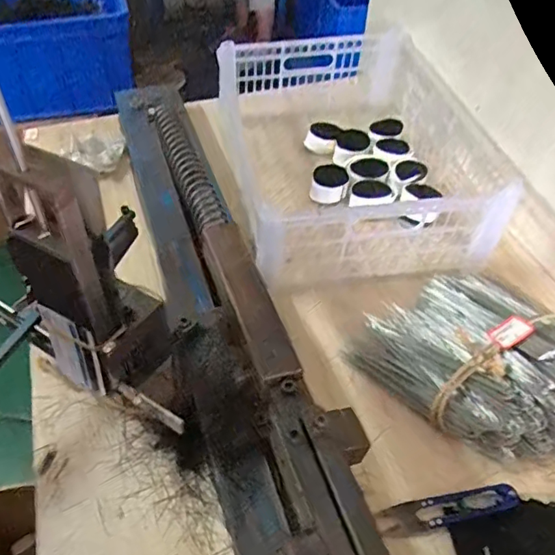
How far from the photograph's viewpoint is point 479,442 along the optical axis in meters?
0.462

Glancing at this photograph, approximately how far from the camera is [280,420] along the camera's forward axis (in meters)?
0.316

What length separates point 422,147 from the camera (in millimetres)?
721

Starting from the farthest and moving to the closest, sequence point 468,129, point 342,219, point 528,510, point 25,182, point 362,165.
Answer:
1. point 362,165
2. point 468,129
3. point 342,219
4. point 528,510
5. point 25,182

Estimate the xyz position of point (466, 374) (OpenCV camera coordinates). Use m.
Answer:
(0.170, 0.091, 0.487)

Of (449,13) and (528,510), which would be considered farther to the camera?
(449,13)

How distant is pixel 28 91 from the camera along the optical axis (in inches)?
46.86

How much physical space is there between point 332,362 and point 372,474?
12.1 centimetres

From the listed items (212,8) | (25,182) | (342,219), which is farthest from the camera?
(212,8)

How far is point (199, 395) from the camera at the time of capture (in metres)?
0.469

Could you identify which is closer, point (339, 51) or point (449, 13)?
point (449, 13)

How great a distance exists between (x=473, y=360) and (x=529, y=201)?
0.232m

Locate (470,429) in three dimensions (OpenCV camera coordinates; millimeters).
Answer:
(167, 135, 463)

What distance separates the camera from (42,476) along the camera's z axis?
1.384 feet

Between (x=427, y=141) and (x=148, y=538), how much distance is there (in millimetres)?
583

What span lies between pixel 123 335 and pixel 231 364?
0.407 feet

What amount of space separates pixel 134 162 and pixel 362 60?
35.8 centimetres

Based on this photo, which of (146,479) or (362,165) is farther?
(362,165)

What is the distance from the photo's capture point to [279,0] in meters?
1.924

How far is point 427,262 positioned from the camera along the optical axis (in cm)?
62.5

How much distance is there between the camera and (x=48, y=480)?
0.421 m

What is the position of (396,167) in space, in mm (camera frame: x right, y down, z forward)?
(149, -137, 717)
